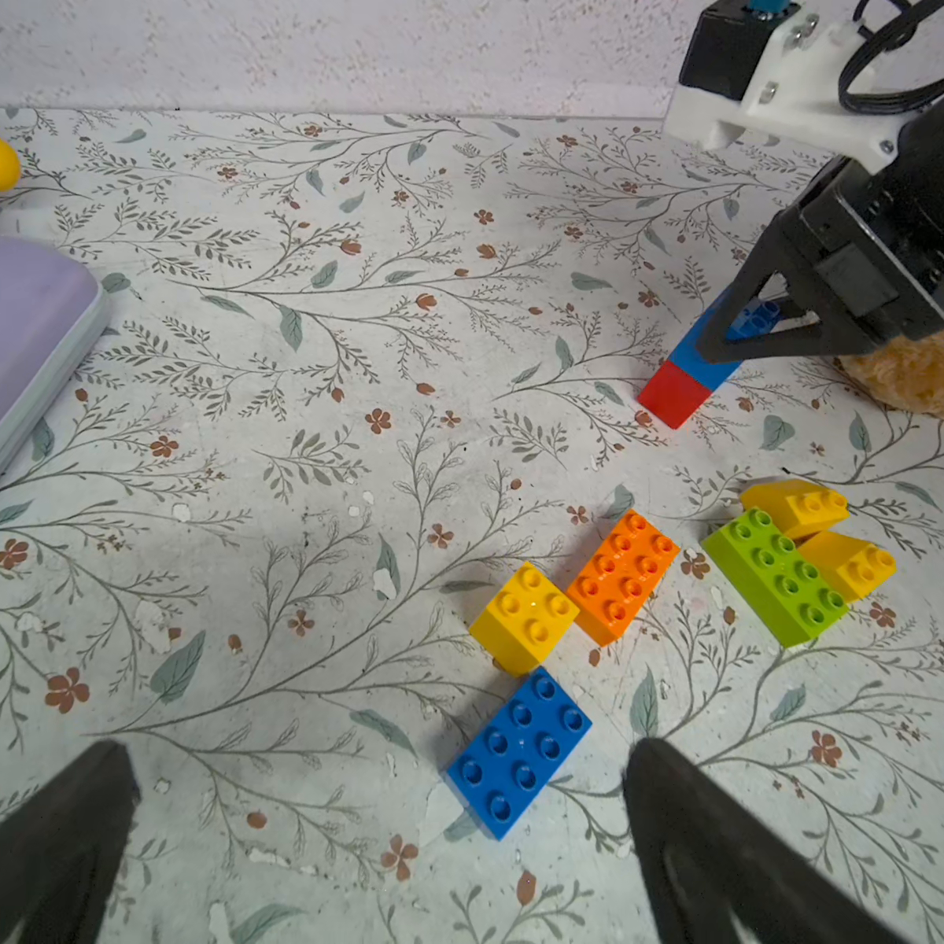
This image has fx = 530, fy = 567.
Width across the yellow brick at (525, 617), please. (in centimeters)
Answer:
4 centimeters.
